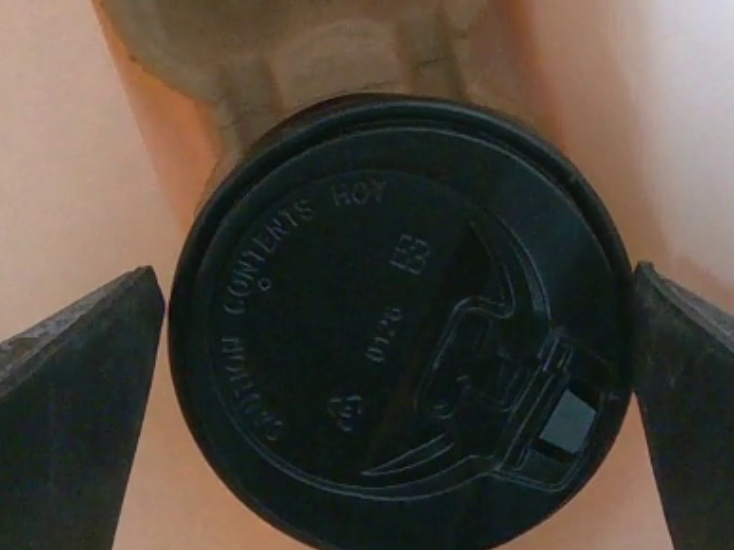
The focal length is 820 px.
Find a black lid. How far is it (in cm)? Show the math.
Location: (401, 365)
Edges: (169, 330), (624, 330)
Span in pixels = 624 − 169 = 455 px
Real span ≈ 7.6 cm
Depth = focal length × real span ÷ span in pixels = 820 × 7.6 ÷ 455 = 13.7 cm
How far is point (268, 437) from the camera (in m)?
0.14
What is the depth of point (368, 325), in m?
0.14
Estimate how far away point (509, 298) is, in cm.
13.7
